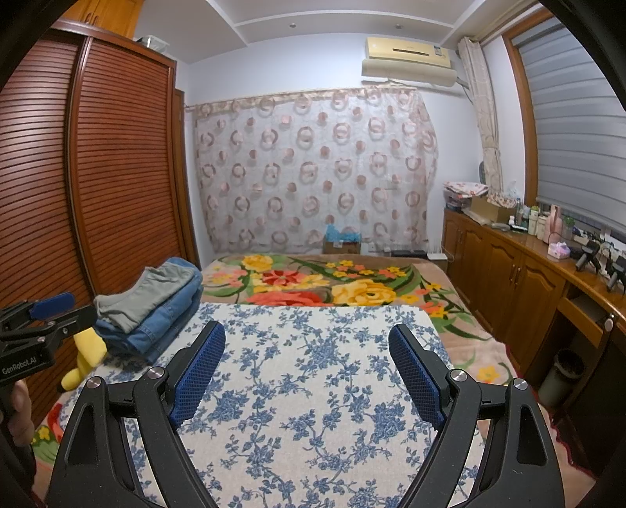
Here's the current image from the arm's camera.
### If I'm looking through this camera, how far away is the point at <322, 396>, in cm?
31.4 centimeters

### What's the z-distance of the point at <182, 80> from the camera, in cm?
175.1 centimeters

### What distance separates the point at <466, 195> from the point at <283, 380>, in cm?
194.4 centimeters

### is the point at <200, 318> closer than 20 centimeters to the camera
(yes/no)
No

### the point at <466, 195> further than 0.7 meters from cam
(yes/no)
Yes

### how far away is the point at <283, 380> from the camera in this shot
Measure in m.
0.348 meters

